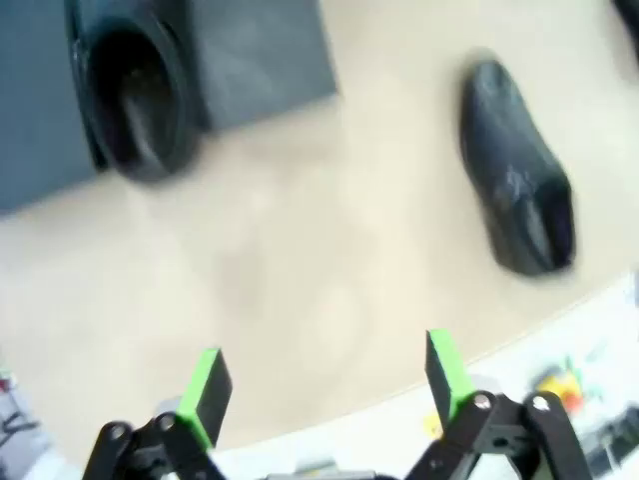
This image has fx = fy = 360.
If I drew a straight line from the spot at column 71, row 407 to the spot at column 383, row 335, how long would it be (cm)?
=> 42.4 cm
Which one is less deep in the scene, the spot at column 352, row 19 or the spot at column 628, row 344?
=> the spot at column 352, row 19
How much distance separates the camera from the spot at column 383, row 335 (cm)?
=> 40.4 cm
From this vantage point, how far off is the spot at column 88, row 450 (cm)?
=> 38.0 cm
